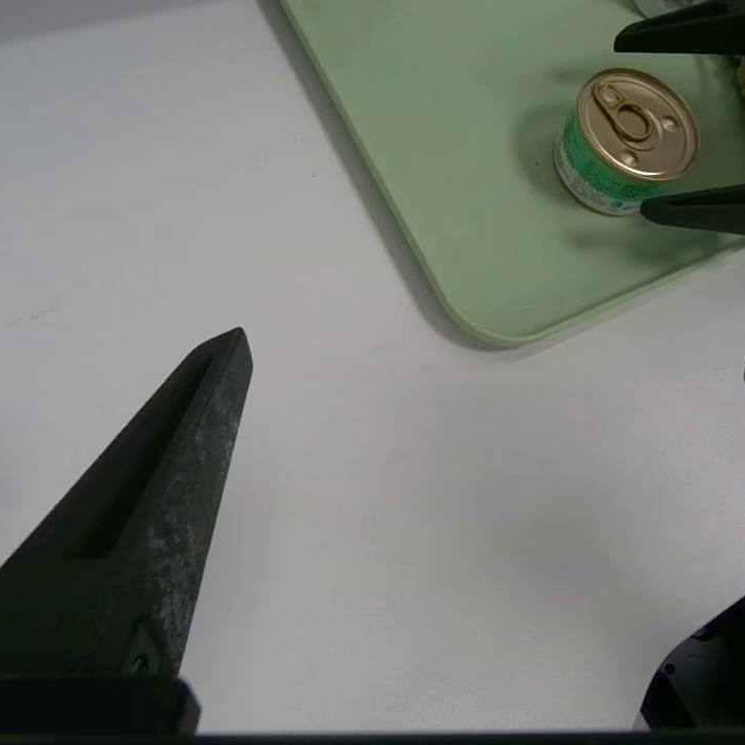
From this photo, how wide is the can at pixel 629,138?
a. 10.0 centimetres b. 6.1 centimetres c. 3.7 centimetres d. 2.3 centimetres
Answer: b. 6.1 centimetres
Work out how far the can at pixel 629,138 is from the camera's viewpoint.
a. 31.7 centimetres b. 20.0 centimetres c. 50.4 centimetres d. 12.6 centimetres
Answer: a. 31.7 centimetres
